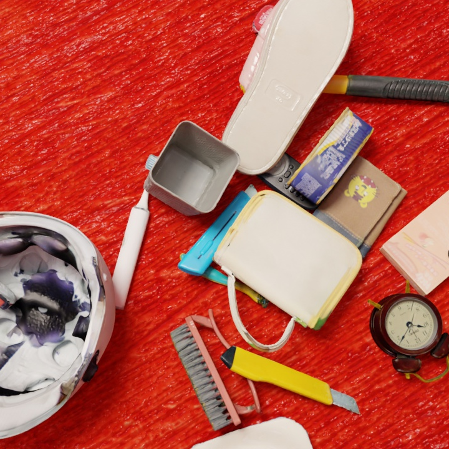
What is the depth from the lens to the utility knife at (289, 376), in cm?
70.4
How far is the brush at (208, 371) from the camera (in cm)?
71.5
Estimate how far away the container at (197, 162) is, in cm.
74.5
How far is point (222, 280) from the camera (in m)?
0.745
